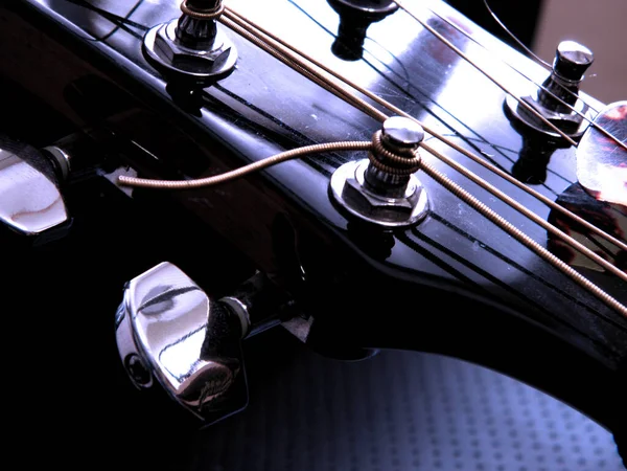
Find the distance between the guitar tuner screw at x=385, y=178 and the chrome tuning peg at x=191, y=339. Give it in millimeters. That's roughly 35 mm.
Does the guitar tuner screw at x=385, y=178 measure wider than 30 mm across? No.
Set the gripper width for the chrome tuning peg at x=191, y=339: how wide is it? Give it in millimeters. Best guess: 18 mm.
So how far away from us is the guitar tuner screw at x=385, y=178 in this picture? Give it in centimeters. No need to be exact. 19 cm, roughly.
